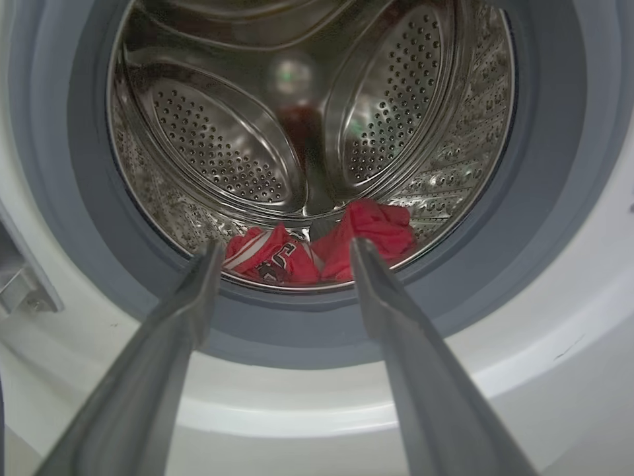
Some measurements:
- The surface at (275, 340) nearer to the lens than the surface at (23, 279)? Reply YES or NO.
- NO.
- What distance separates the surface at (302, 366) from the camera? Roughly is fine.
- I'd say 0.29m.
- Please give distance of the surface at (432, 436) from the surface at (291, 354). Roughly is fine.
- approx 0.23m
